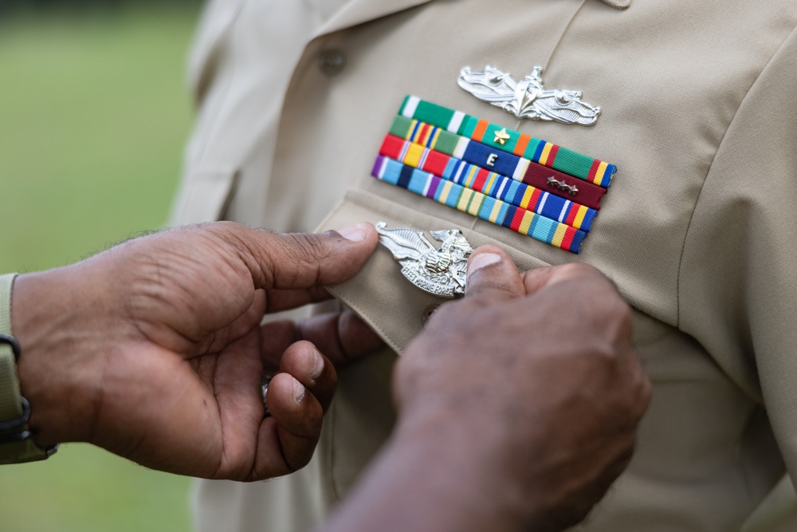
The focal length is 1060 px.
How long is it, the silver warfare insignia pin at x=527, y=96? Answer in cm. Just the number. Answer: 6.7
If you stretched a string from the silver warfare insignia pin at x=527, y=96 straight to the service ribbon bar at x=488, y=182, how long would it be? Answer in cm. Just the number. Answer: 4.4
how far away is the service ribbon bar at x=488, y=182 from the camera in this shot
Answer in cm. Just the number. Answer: 50.5
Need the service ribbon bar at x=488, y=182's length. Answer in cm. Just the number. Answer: 10.6
